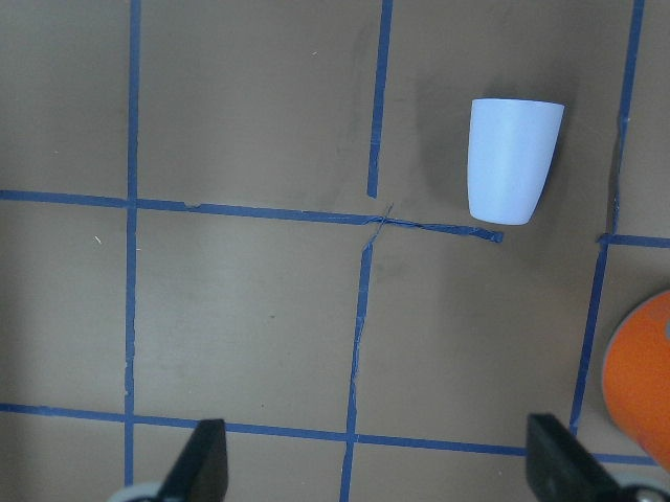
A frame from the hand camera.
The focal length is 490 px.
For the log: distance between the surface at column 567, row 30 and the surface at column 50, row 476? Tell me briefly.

~72.2 cm

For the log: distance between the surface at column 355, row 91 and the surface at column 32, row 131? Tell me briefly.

~32.8 cm

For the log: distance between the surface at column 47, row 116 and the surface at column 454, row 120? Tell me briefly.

~40.7 cm

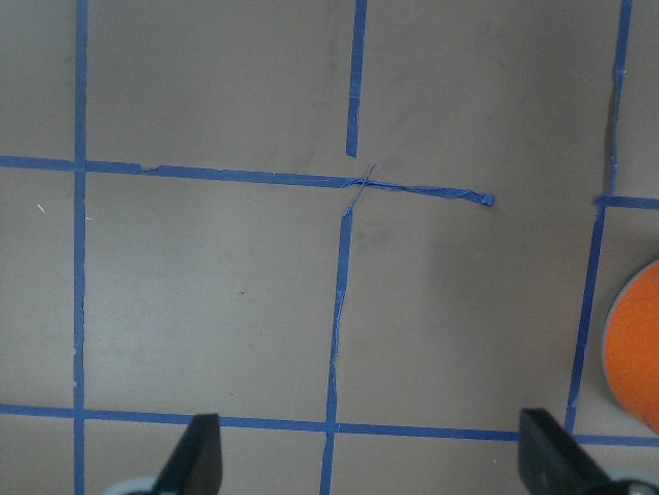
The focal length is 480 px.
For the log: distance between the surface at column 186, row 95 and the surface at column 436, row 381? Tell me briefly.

~35.5 cm

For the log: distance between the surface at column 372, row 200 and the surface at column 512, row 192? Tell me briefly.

~13.1 cm

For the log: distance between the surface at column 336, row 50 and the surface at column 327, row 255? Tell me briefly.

~18.4 cm

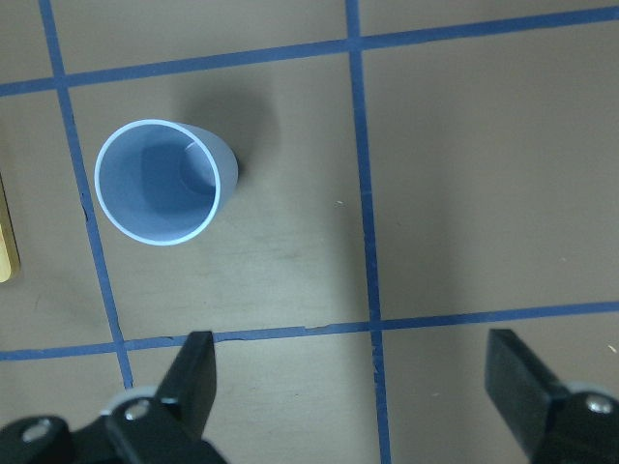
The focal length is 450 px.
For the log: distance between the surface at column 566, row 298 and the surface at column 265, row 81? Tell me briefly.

~31.1 cm

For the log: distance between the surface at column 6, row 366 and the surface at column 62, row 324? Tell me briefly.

~7.8 cm

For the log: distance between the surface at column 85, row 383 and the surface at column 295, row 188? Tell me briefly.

~27.9 cm

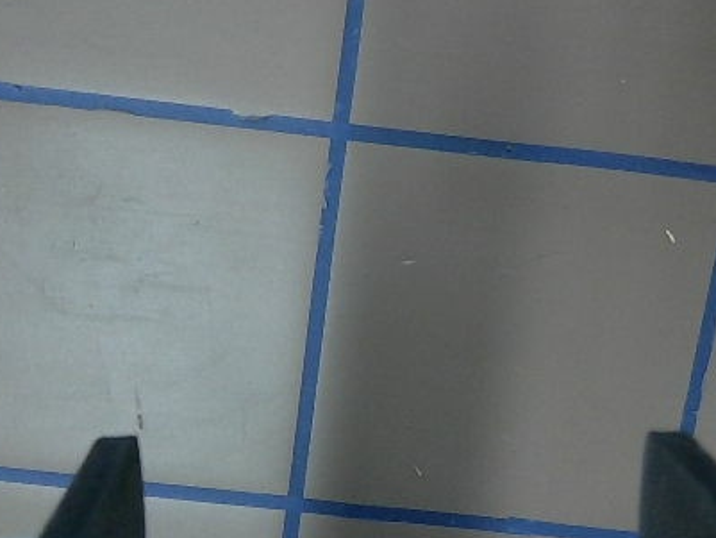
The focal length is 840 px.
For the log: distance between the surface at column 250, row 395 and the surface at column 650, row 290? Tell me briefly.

~25.3 cm

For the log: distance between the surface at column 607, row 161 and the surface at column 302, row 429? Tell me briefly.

~24.7 cm

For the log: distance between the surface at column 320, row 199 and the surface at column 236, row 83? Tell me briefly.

~8.3 cm

